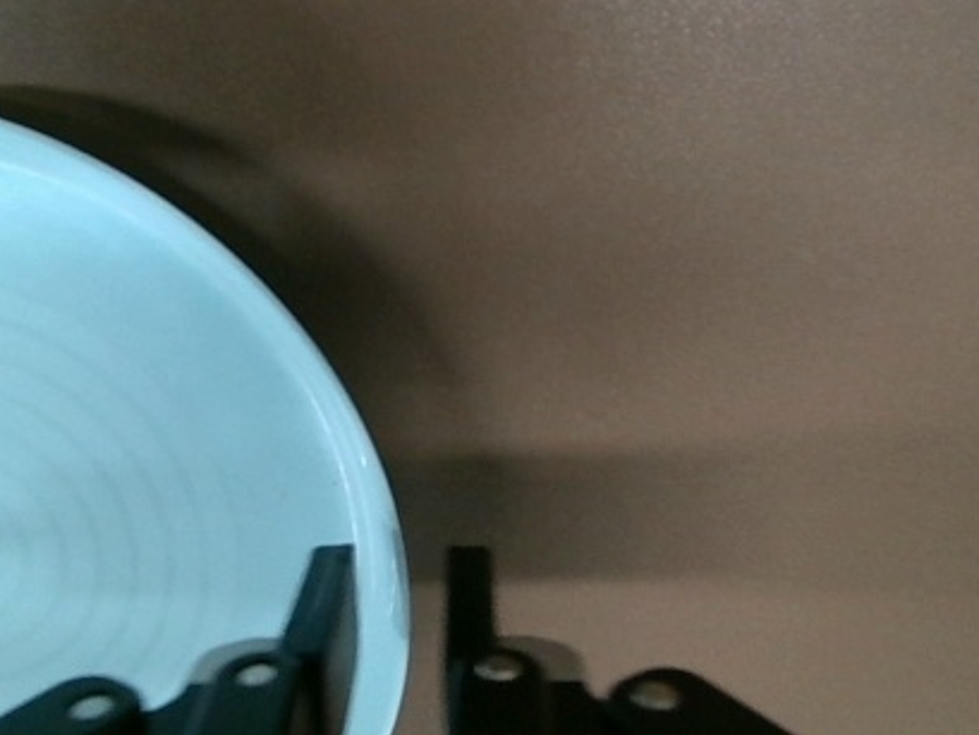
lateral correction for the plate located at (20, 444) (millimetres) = left by 65
